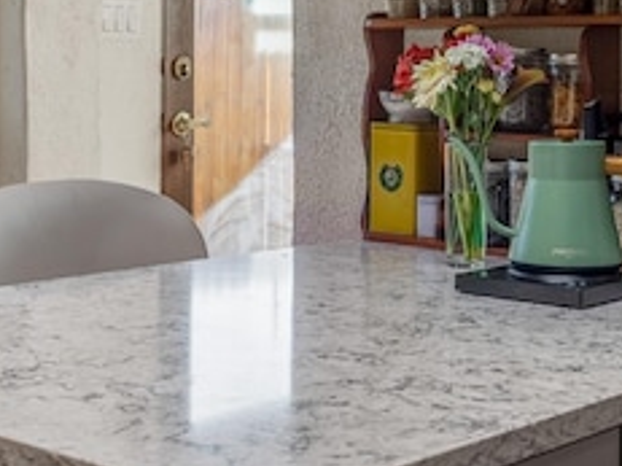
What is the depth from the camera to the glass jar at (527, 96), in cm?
223.0
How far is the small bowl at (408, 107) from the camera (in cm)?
237.7
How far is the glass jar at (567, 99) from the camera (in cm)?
217.6
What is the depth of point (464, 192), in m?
2.086
